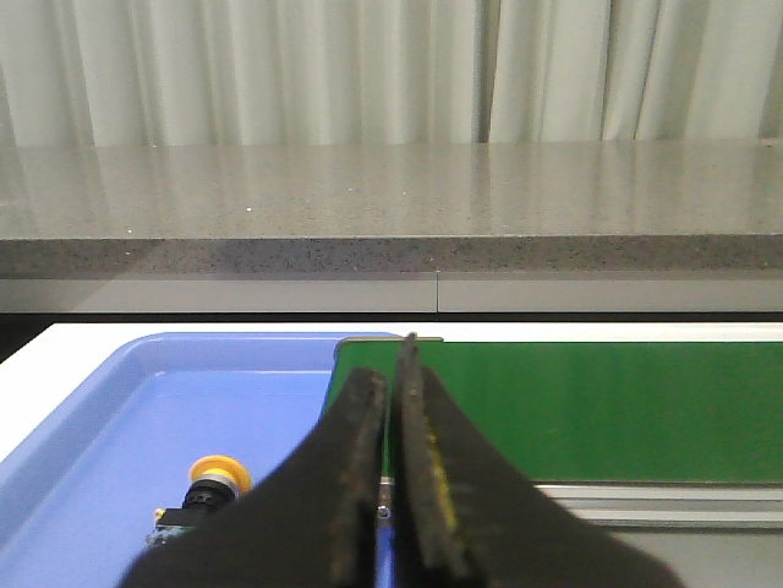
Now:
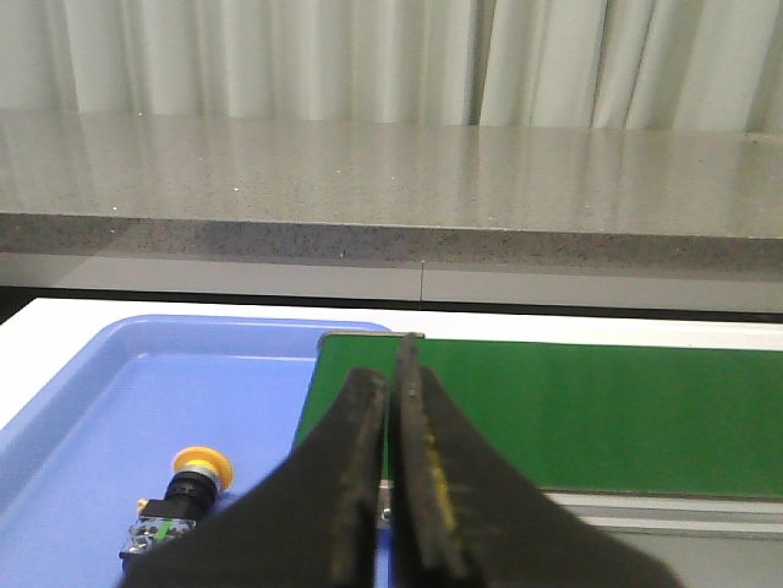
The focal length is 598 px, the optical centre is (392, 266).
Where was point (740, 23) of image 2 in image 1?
[746, 31]
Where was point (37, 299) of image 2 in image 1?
[55, 324]
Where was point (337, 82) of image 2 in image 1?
[346, 107]
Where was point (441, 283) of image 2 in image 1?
[456, 293]
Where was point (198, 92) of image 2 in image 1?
[211, 123]
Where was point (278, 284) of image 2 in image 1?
[293, 301]
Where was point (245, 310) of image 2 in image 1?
[261, 327]
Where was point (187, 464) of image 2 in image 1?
[205, 473]
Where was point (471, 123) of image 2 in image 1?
[481, 140]
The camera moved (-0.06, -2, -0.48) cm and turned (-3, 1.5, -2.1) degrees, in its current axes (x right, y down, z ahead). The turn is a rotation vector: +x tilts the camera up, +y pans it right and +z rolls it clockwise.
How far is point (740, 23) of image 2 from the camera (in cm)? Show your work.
In image 1: (746, 31)
Lens distortion: small
With the camera's turn undone = (746, 31) rotated by (3, -1.5, 2.1) degrees = (741, 11)
Shift in y = 11 - 23 = -12 px
Pixels from centre = 11 - 266 = -255 px
Depth = (focal length × move down - pixels from centre × move ahead) / shift = (598 × (-2) - (-255) × (-0.48)) / (-12) = (-1196 - 122.4) / (-12) = -1318.4 / (-12) = 109.9 cm
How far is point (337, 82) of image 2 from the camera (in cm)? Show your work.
In image 1: (346, 107)
Lens distortion: small
With the camera's turn undone = (346, 107) rotated by (3, -1.5, 2.1) degrees = (336, 71)
Shift in y = 71 - 82 = -11 px
Pixels from centre = 71 - 266 = -195 px
Depth = (focal length × move down - pixels from centre × move ahead) / shift = (598 × (-2) - (-195) × (-0.48)) / (-11) = (-1196 - 93.6) / (-11) = -1289.6 / (-11) = 117.2 cm
